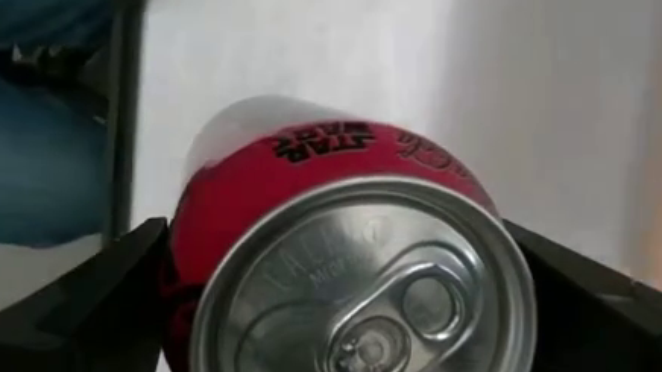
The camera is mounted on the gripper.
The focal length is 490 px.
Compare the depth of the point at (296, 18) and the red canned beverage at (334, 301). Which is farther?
point at (296, 18)
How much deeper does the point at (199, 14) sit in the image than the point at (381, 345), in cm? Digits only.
21.6
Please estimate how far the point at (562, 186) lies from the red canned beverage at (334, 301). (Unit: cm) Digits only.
27.5
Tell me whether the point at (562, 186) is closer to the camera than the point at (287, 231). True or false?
false
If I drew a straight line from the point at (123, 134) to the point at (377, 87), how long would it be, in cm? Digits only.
15.8
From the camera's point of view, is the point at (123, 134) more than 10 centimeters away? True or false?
true
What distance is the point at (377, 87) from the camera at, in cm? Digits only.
30.3
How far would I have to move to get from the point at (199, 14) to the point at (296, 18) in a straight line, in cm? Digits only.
5.9
